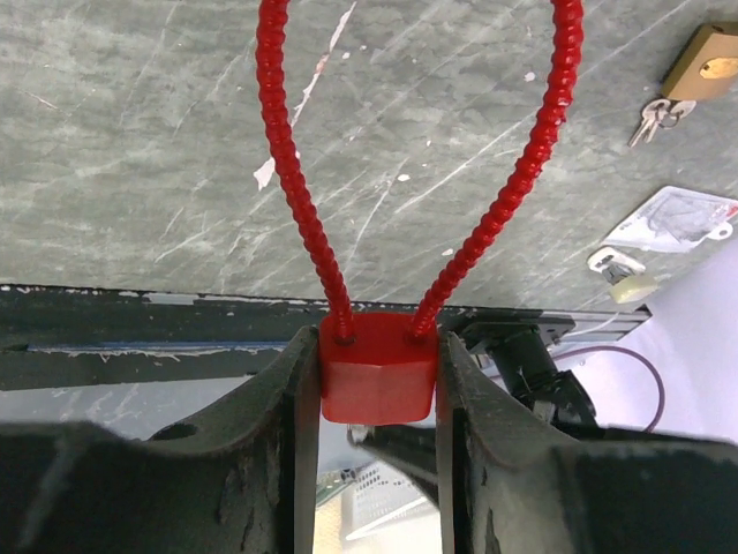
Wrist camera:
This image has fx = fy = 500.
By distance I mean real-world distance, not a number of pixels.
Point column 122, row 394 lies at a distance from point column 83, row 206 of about 21.5 centimetres.
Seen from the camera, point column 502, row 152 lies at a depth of 32.7 centimetres.
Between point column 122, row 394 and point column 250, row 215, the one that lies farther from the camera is point column 122, row 394.
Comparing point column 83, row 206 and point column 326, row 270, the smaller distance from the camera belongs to point column 326, row 270.
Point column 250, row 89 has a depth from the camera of 23.7 centimetres.
